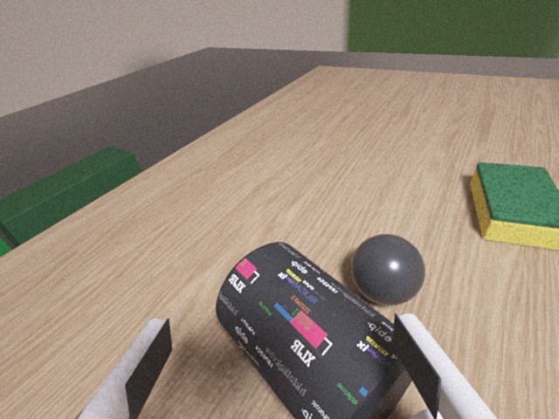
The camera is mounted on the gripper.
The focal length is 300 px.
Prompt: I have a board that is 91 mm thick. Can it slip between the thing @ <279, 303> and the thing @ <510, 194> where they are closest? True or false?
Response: true

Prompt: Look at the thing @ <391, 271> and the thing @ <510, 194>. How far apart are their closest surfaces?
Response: ~91 mm

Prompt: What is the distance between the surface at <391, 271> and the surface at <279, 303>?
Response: ~88 mm

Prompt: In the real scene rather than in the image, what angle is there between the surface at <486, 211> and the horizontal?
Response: ~89 deg

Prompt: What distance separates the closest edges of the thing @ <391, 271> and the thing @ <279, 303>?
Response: ~21 mm

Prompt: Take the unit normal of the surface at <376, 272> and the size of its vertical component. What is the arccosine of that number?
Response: ~52 deg

